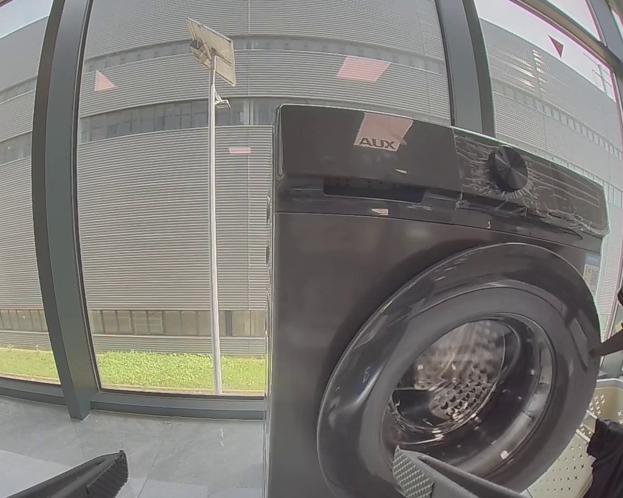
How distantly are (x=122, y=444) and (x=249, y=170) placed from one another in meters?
1.04

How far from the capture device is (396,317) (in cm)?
30.9

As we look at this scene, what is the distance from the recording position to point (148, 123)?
880 millimetres

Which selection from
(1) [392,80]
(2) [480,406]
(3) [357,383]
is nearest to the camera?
(3) [357,383]

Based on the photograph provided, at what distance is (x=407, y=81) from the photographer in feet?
3.37

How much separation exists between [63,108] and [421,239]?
117.0 centimetres

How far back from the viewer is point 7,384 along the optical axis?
74.1 centimetres

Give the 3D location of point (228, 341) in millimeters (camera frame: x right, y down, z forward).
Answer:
(-299, 333, 968)

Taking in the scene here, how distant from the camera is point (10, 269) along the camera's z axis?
0.78m

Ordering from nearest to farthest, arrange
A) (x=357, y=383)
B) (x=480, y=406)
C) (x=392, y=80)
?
(x=357, y=383) < (x=480, y=406) < (x=392, y=80)

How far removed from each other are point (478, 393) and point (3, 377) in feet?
6.05

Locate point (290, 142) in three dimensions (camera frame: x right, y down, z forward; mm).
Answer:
(-20, -115, 305)

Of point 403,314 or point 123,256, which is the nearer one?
point 403,314

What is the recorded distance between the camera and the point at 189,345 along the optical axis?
3.091 feet

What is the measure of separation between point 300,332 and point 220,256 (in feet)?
2.29

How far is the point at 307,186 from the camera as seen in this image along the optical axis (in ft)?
1.02

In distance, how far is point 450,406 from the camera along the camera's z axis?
43.7cm

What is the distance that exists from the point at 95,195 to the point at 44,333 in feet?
2.07

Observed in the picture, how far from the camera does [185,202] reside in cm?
91.8

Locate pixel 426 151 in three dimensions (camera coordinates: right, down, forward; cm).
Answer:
(13.4, -11.5, 32.9)

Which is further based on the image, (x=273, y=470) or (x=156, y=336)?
(x=156, y=336)

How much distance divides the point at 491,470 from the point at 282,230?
579mm
